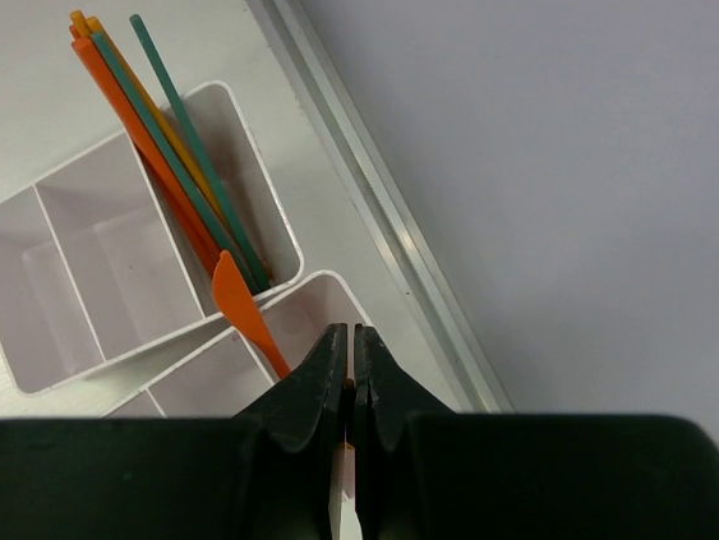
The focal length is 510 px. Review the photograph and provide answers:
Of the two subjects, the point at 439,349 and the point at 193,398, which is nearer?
the point at 193,398

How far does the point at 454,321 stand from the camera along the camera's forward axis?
1.290 ft

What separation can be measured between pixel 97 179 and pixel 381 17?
0.648 feet

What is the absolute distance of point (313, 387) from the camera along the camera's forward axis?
9.5cm

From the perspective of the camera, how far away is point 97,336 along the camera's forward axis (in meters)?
0.23

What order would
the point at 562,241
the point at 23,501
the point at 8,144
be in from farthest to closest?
the point at 8,144 > the point at 562,241 > the point at 23,501

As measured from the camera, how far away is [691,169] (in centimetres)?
18.6

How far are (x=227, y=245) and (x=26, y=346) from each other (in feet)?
0.39

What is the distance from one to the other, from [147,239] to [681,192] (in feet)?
0.95

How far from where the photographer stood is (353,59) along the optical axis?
372mm

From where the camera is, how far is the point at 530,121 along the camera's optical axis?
0.25m

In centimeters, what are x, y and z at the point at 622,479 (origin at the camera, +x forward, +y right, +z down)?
(3.2, 1.7, 1.3)

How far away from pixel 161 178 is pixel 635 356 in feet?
0.82

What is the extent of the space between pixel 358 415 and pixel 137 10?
36.4 centimetres

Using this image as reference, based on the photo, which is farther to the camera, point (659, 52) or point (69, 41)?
point (69, 41)

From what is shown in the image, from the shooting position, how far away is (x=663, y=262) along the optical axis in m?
0.22

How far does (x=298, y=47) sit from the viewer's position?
378 millimetres

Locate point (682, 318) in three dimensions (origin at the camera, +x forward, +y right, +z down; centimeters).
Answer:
(22.1, 14.1, 2.1)

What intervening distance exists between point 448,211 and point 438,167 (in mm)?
32

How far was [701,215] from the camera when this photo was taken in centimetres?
19.1

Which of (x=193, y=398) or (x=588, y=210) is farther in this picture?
(x=193, y=398)

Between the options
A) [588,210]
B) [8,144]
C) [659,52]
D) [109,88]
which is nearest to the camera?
[659,52]

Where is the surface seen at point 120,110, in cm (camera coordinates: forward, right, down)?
(20.4, -9.9, -6.6)
